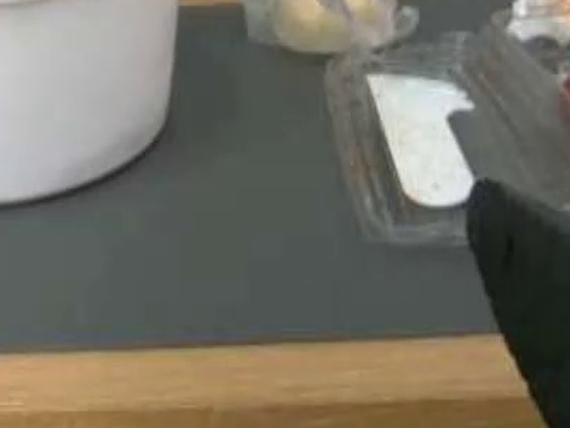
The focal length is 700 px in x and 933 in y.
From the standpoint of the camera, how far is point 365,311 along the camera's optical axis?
0.981 feet

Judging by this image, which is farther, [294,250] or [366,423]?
[294,250]

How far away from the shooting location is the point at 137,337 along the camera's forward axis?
0.275 m

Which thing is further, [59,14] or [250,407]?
[59,14]

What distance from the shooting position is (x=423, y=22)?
60.1cm

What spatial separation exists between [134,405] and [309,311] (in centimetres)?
8.2

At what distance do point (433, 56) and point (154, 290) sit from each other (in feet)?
0.934

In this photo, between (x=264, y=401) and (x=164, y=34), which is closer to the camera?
(x=264, y=401)

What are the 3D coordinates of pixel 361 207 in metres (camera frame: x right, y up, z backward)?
(0.036, 0.002, -0.359)

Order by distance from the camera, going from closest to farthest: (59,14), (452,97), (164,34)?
(59,14) < (164,34) < (452,97)

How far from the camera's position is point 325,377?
269 mm

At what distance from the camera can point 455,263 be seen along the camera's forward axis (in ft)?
1.086

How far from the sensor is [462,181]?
14.93 inches

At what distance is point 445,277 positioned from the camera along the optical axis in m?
0.321

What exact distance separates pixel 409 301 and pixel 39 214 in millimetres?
179

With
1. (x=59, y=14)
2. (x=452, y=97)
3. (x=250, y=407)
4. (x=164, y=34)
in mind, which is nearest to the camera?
(x=250, y=407)

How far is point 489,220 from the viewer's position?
5.12 inches

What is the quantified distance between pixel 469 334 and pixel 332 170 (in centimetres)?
12.2

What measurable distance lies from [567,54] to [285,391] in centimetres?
36.2

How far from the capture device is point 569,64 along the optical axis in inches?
20.13

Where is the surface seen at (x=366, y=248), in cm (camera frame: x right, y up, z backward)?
(3.6, -1.2, -33.5)

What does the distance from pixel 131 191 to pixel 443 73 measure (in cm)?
23.2

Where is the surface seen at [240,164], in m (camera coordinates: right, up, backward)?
(-0.026, 0.021, -0.393)
